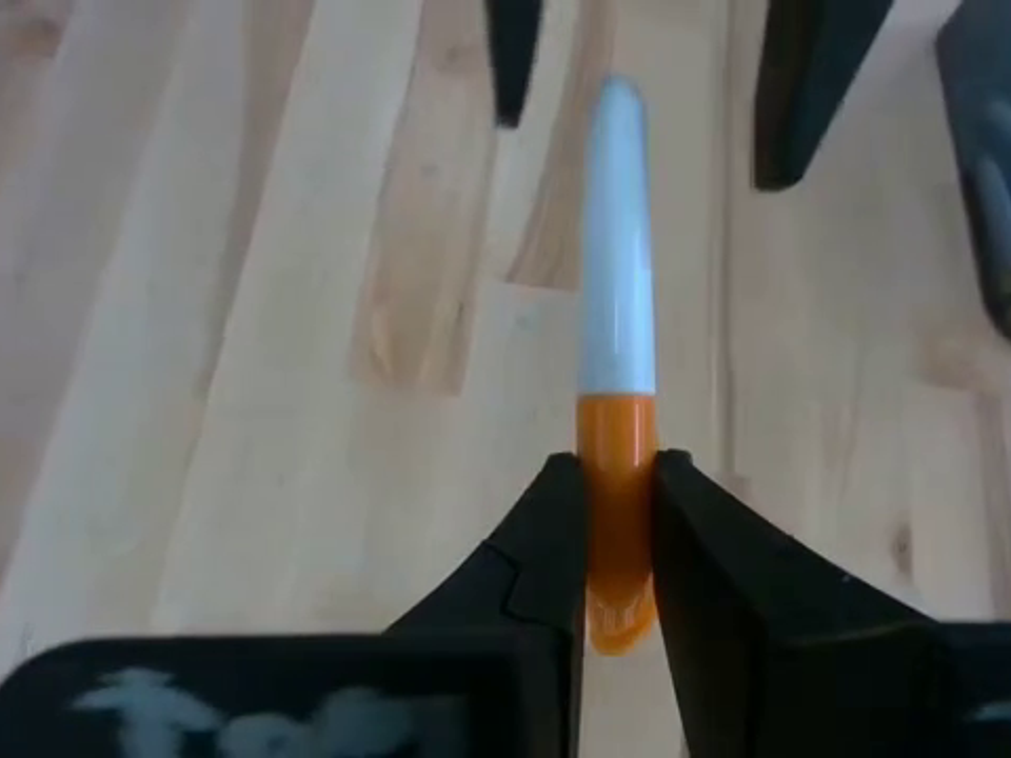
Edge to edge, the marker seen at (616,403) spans 1.1 centimetres.
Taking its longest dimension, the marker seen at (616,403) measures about 9.0 centimetres.
